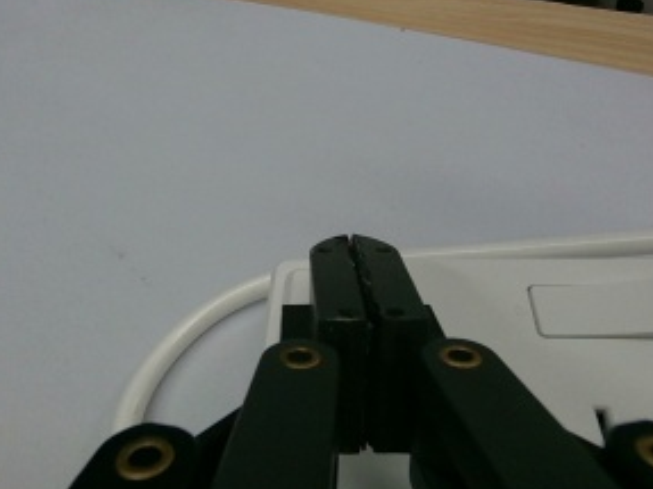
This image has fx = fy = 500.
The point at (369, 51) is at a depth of 0.237 m.
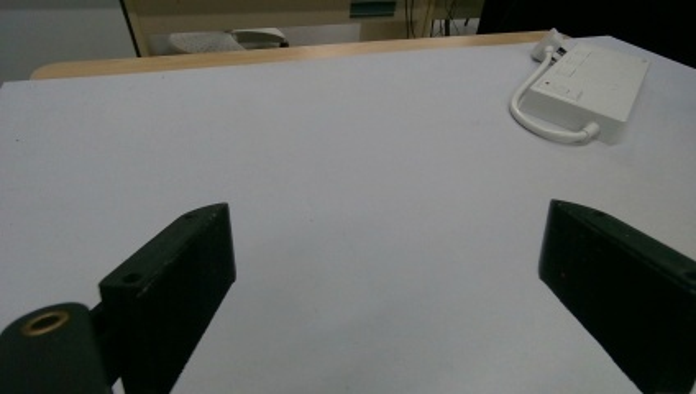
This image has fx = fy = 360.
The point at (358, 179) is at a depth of 0.254 m.
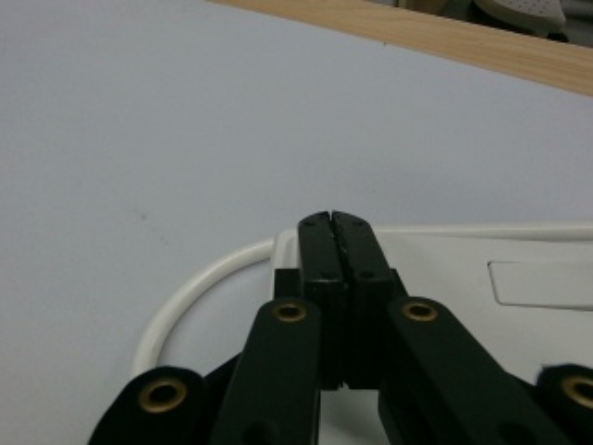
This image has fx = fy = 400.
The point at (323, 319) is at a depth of 0.076 m.
